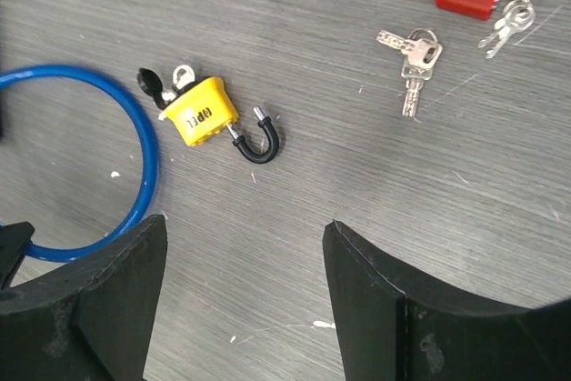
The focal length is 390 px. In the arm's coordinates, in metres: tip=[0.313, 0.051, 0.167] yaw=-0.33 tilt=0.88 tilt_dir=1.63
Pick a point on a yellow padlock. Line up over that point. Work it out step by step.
Yellow padlock: pixel (197, 106)
Where the gripper would land: (335, 187)
Offset right in the image ≈ -0.097 m
Offset up in the image ≈ 0.059 m
Image right, in the arm's axes = (cos(yaw), sin(yaw)) = (cos(-0.33), sin(-0.33)) = (0.946, -0.324)
Image up, in the arm's axes = (-sin(yaw), cos(yaw)) = (0.324, 0.946)
Move = offset right × image right + offset up × image up = -0.097 × (0.946, -0.324) + 0.059 × (0.324, 0.946) = (-0.073, 0.087) m
New position = tip + move = (0.313, 0.051) + (-0.073, 0.087) = (0.240, 0.138) m
Distance to move = √((-0.073)² + 0.087²) = 0.114 m
Lined up before moving (within 0.02 m)? 0.114 ≥ 0.02, so no
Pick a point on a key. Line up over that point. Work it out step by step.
Key: pixel (518, 18)
Where the gripper would land: (335, 187)
Offset right in the image ≈ 0.107 m
Offset up in the image ≈ 0.104 m
Image right, in the arm's axes = (cos(yaw), sin(yaw)) = (cos(-0.33), sin(-0.33)) = (0.946, -0.324)
Image up, in the arm's axes = (-sin(yaw), cos(yaw)) = (0.324, 0.946)
Move = offset right × image right + offset up × image up = 0.107 × (0.946, -0.324) + 0.104 × (0.324, 0.946) = (0.135, 0.064) m
New position = tip + move = (0.313, 0.051) + (0.135, 0.064) = (0.448, 0.115) m
Distance to move = √(0.135² + 0.064²) = 0.149 m
Lined up before moving (within 0.02 m)? 0.149 ≥ 0.02, so no
